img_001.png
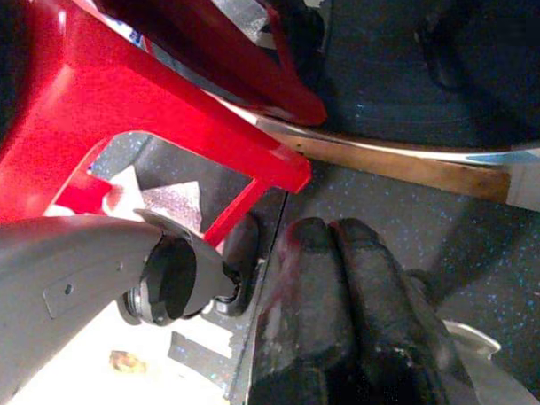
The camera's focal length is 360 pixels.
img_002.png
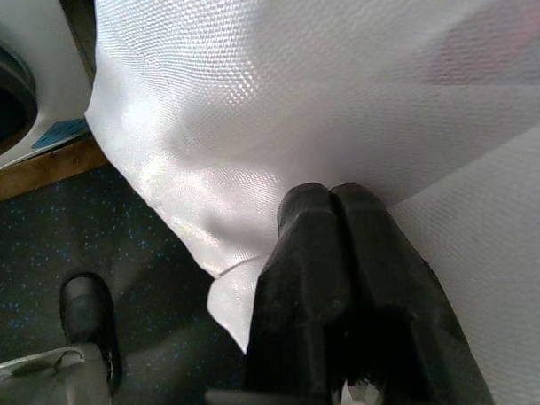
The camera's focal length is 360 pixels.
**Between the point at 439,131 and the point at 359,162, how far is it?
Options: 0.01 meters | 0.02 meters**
0.02 meters

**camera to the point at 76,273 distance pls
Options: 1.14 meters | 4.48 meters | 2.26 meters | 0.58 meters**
0.58 meters

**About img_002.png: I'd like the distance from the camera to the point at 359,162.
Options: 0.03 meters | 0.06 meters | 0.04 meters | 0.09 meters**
0.09 meters

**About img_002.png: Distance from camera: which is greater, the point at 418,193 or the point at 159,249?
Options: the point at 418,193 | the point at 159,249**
the point at 159,249

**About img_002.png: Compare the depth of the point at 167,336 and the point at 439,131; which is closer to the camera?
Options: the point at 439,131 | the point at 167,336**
the point at 439,131

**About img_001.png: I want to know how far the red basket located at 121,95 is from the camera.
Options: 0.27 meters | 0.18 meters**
0.27 meters

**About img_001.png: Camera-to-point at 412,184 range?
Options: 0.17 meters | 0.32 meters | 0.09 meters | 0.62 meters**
0.62 meters

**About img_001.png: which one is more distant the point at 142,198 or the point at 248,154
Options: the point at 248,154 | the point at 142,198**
the point at 142,198

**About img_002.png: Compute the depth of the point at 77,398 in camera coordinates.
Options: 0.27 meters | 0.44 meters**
0.27 meters

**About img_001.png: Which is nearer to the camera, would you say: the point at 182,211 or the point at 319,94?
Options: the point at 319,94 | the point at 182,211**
the point at 319,94

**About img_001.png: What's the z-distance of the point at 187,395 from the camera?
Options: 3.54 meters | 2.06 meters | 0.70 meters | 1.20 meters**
0.70 meters

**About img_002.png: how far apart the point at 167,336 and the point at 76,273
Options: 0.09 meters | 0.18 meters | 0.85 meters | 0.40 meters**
0.18 meters

